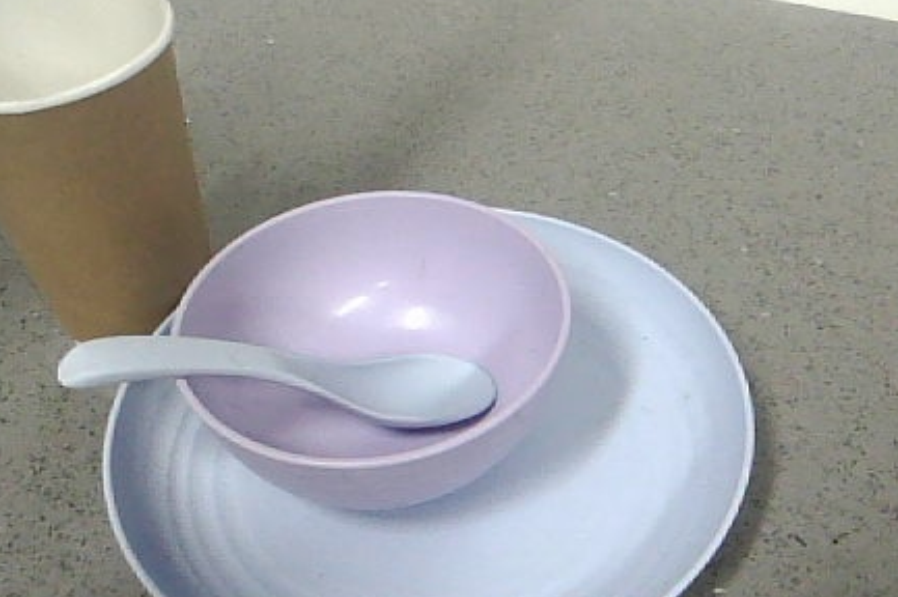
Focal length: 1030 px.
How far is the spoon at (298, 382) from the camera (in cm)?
35.1
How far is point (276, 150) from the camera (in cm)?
52.2
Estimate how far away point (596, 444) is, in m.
0.374
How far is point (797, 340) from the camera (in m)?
0.416
